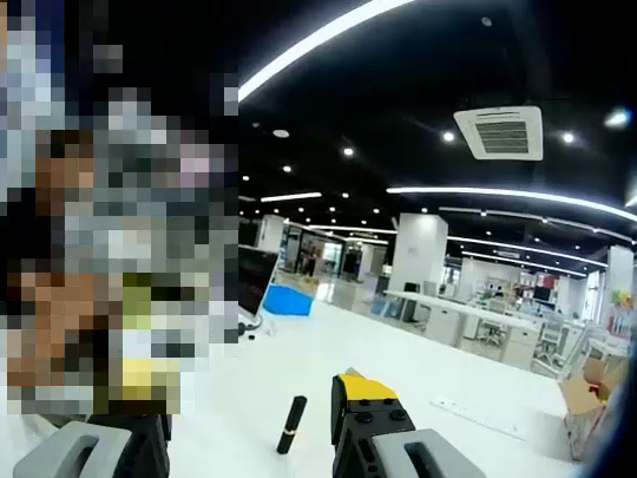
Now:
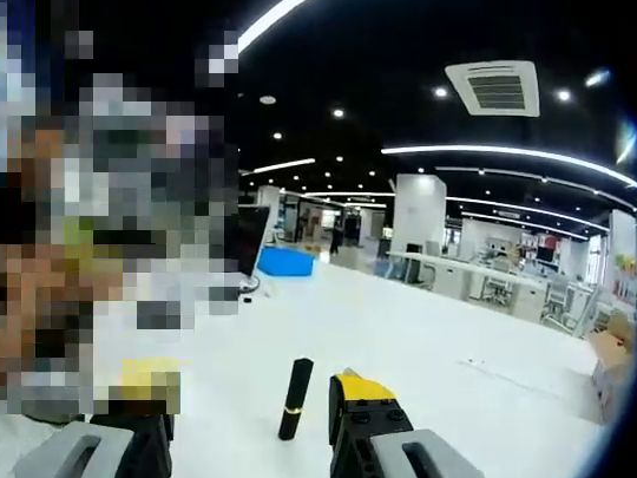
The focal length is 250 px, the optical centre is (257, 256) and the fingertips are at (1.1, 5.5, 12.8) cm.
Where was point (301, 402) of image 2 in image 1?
[295, 426]
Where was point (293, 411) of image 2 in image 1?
[289, 432]
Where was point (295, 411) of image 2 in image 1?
[291, 432]
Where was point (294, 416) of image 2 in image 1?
[290, 436]
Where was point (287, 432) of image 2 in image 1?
[284, 448]
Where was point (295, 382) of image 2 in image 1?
[293, 412]
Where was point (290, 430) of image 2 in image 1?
[286, 446]
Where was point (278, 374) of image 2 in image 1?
[277, 405]
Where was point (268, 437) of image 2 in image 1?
[266, 451]
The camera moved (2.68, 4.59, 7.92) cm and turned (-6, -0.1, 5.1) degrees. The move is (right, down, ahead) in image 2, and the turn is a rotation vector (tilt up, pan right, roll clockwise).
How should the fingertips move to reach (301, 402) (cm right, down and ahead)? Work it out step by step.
Same point in image 1: (295, 426)
Lens distortion: too large to triangulate
Estimated depth ≈ 19.3 cm
Right of the camera ≈ 3.9 cm
Down from the camera ≈ 13.0 cm
Offset = (right, down, depth) - fingertips = (3.9, 13.0, 19.3) - (1.1, 5.5, 12.8) = (2.8, 7.5, 6.5) cm
Would closing now pinch that exact spot? no
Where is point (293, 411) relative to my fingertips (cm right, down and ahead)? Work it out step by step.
Same point in image 1: (289, 432)
Lens distortion: too large to triangulate
Estimated depth ≈ 19.5 cm
Right of the camera ≈ 3.2 cm
Down from the camera ≈ 14.1 cm
Offset = (right, down, depth) - fingertips = (3.2, 14.1, 19.5) - (1.1, 5.5, 12.8) = (2.1, 8.6, 6.7) cm
Would closing now pinch that exact spot? no
